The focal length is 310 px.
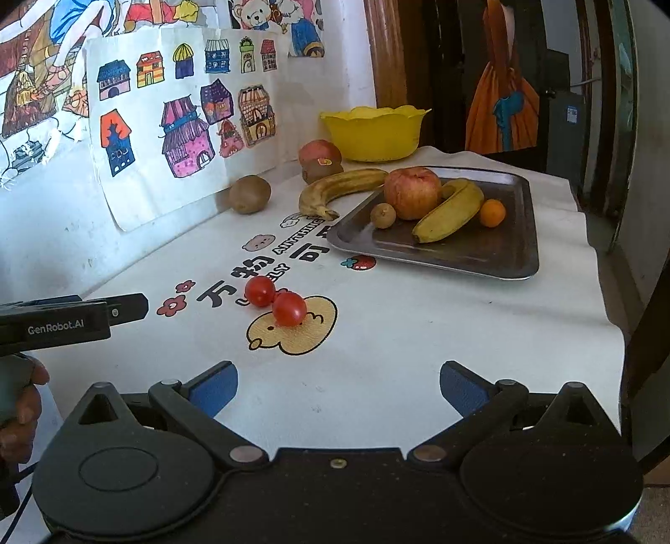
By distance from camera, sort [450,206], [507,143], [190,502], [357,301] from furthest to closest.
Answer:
[507,143] → [450,206] → [357,301] → [190,502]

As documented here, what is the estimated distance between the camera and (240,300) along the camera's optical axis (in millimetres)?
262

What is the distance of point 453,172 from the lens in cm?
46.5

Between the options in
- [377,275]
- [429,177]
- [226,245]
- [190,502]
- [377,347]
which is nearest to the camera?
[190,502]

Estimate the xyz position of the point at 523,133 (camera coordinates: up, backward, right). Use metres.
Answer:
(0.644, -1.022, 0.772)

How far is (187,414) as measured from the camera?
0.222ft

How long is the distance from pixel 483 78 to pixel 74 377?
3.947ft

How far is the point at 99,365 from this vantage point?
20.8 cm

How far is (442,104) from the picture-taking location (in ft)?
2.546

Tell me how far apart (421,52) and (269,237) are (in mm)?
682

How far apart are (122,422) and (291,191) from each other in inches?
18.53

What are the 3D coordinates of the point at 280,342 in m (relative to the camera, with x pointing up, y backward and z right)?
(-0.038, -0.217, -0.040)

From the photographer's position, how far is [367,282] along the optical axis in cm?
26.4

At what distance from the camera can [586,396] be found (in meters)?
0.067

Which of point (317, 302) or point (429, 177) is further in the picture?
point (429, 177)

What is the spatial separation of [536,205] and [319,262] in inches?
12.11

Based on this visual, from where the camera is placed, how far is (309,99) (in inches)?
21.62

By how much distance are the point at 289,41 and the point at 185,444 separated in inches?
24.77

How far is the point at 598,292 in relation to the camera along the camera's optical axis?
0.214 meters

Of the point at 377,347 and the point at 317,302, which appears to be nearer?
the point at 377,347

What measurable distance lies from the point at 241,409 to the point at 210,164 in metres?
0.360

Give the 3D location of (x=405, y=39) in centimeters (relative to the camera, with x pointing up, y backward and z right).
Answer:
(56.5, -53.2, 15.3)
